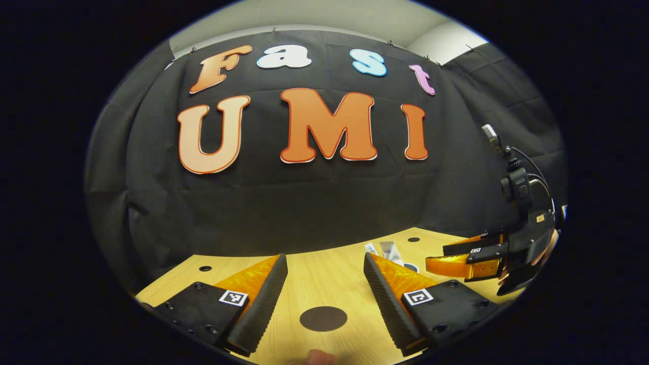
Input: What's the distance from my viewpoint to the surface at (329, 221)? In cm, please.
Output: about 60.7 centimetres
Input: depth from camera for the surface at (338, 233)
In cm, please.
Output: about 62.5 centimetres
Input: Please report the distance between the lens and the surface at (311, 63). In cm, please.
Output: about 52.7 centimetres
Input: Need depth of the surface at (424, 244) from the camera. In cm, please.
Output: about 56.0 centimetres
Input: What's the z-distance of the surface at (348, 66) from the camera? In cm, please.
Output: about 56.7 centimetres
